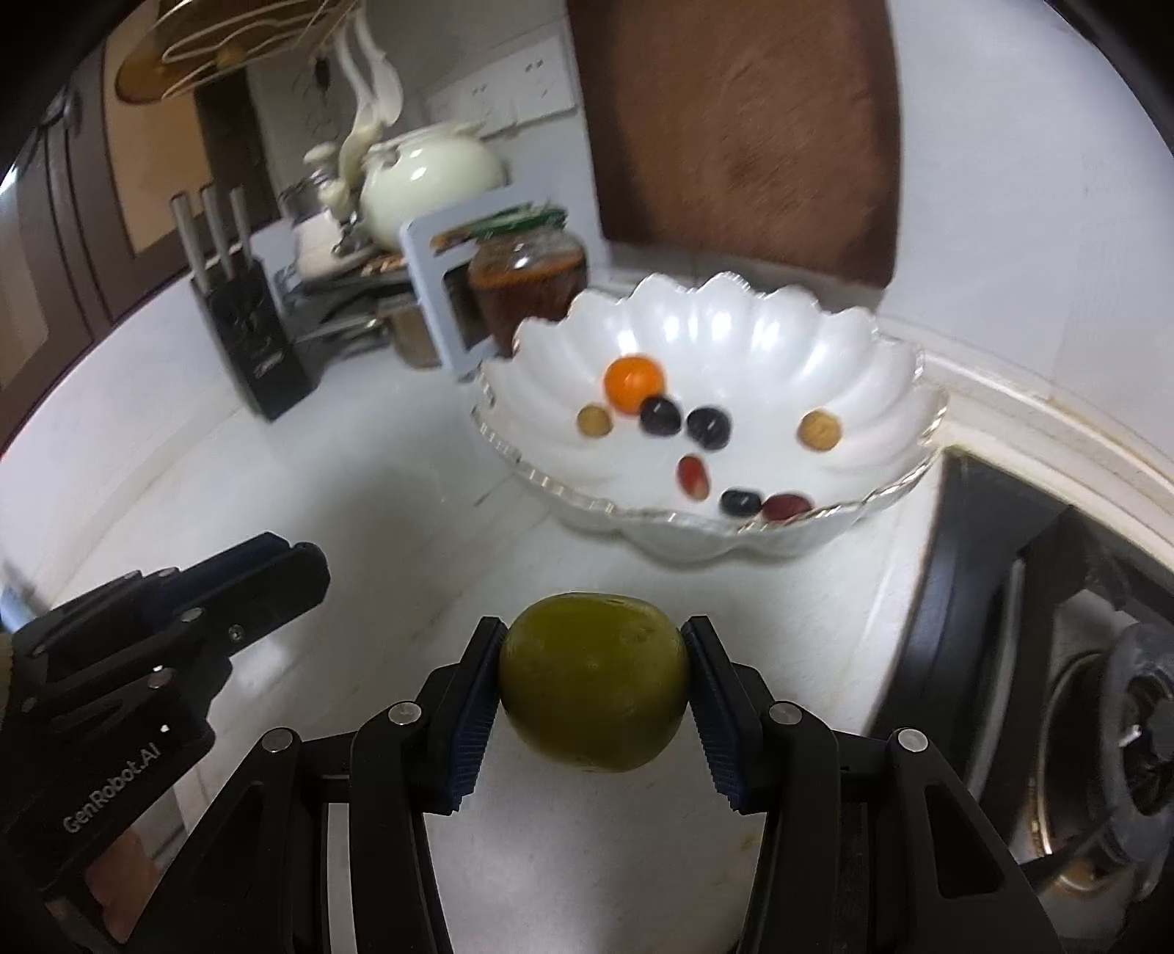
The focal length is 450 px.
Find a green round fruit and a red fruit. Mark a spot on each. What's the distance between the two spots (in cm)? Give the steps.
Green round fruit: pixel (593, 674), depth: about 8.9 cm
Red fruit: pixel (690, 468), depth: about 24.8 cm
Gap in the image plane: about 7.7 cm
Depth gap = 24.8 - 8.9 = 15.9 cm
Straight-line distance = sqrt(gap in the image plane^2 + depth gap^2) = sqrt(7.7^2 + 15.9^2) = 17.7 cm
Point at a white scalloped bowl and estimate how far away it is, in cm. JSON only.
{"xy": [772, 359], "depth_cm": 32.9}
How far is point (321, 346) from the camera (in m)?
0.596
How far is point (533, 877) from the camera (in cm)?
13.0
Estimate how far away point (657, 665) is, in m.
0.091
